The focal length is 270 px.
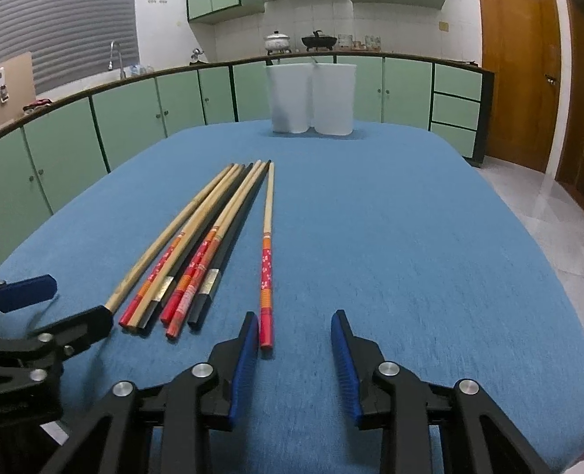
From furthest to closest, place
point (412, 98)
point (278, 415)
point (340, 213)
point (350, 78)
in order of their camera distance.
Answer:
point (412, 98)
point (350, 78)
point (340, 213)
point (278, 415)

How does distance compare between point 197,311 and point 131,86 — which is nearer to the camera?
point 197,311

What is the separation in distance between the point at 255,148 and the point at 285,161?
0.261ft

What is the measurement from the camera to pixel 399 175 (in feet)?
0.900

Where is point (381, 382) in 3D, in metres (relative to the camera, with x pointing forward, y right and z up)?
(0.070, 0.027, -0.044)

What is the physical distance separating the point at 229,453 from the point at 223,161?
33.1 cm

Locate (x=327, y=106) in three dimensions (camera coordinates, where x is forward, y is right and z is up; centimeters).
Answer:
(40.3, 5.6, 21.3)

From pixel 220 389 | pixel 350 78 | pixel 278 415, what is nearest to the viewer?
pixel 220 389

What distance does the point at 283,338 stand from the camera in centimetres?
12.3

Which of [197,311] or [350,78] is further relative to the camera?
[350,78]

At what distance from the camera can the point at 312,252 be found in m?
0.174

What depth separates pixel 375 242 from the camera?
0.588ft

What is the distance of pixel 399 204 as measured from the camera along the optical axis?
0.223 m

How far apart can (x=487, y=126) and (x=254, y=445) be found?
2.237 m

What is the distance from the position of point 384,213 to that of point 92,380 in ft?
0.758

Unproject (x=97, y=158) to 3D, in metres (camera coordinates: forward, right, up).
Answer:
(1.193, -1.095, 0.455)

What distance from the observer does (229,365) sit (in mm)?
81

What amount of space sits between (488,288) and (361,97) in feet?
6.755

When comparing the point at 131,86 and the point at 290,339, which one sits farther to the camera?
the point at 131,86

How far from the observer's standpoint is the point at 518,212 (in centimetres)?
116.2

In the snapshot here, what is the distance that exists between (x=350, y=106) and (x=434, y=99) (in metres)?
1.713

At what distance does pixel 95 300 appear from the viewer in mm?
145

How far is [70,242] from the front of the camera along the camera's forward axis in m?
0.213
